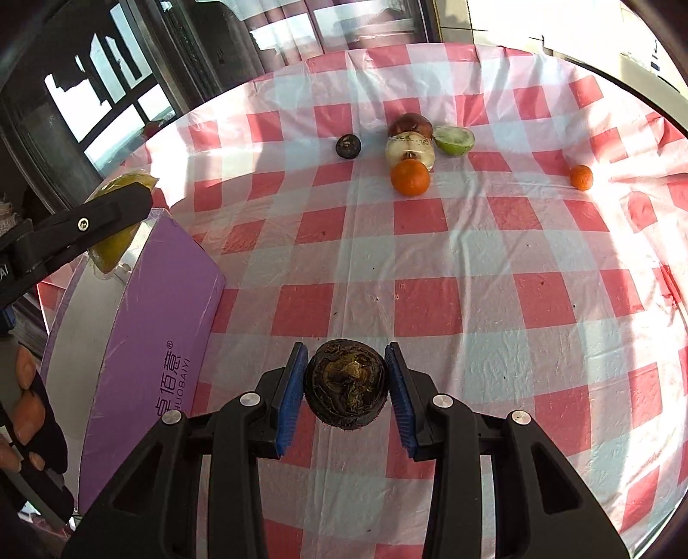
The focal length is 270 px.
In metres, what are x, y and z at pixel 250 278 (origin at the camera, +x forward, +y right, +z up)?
(0.288, -0.108, 0.008)

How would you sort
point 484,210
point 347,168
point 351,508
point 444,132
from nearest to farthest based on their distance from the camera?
1. point 351,508
2. point 484,210
3. point 444,132
4. point 347,168

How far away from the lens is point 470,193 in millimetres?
278

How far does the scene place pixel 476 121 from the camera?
322mm

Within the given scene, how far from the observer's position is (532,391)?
153 mm

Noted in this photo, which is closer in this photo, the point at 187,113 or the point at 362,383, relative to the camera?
the point at 362,383

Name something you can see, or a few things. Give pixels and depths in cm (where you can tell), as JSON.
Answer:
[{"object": "small tangerine", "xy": [581, 176]}, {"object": "purple box", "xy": [163, 344], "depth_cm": 18.7}, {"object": "red apple", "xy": [411, 125], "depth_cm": 29.6}, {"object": "dark small fruit", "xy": [348, 145], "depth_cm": 35.9}, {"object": "dark wrinkled fruit", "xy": [345, 396], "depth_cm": 9.5}, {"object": "green half fruit", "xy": [453, 139], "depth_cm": 30.0}]

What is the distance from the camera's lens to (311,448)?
0.574ft

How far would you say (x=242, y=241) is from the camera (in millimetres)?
331

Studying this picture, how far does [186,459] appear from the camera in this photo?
5.3 cm

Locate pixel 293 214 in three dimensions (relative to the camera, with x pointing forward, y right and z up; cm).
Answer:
(33.3, -6.7, 9.2)

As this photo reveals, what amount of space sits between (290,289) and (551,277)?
0.260 metres

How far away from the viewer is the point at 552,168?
27.2cm

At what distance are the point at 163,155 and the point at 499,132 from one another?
58.1 centimetres

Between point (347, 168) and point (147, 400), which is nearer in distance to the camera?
point (147, 400)

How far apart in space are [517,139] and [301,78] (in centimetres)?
34.0

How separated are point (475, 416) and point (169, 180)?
539mm

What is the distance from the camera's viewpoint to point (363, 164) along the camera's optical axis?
36.1 centimetres
